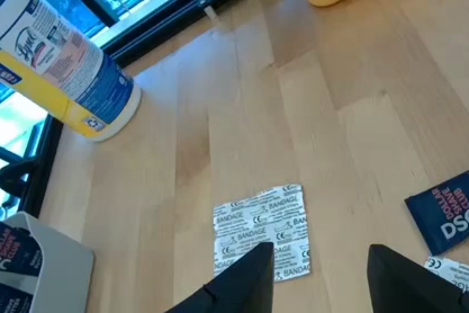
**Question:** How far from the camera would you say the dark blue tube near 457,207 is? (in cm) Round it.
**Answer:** 23 cm.

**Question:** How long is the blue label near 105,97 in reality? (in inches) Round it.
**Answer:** 3 in.

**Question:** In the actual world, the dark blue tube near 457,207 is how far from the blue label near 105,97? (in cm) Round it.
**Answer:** 44 cm.

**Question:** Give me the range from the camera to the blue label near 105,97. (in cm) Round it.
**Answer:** 47 cm.

